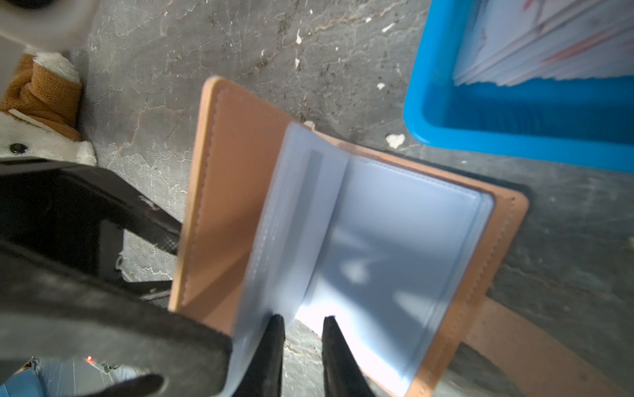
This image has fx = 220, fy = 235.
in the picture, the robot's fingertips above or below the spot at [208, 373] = above
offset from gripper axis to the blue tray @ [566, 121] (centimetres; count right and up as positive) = 9, 8
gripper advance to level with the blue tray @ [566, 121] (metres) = 0.02
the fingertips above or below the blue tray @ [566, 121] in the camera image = below
